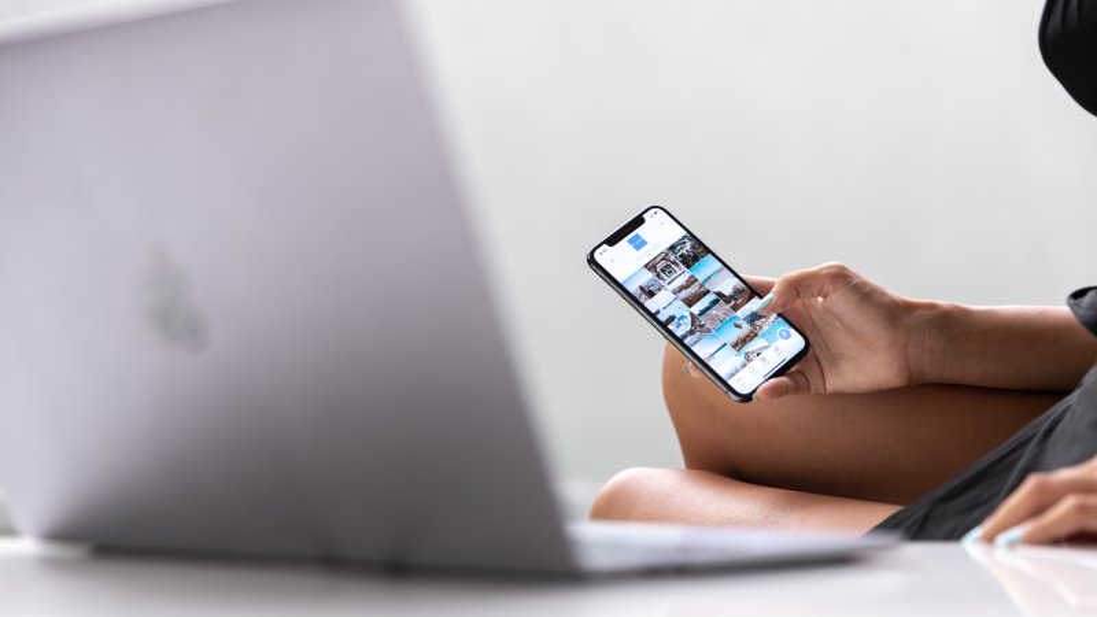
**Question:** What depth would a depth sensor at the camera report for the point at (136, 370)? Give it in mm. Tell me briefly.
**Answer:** The camera is 758 millimeters from the point at (136, 370).

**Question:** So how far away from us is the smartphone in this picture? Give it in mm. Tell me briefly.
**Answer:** I'd estimate 1175 millimeters.

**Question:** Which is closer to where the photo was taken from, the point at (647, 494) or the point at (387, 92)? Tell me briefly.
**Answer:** The point at (387, 92) is closer.

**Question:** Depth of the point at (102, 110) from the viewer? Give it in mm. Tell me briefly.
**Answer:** I'd say 743 millimeters.

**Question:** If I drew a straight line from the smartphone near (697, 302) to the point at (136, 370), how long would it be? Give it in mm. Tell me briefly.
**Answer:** They're about 485 millimeters apart.

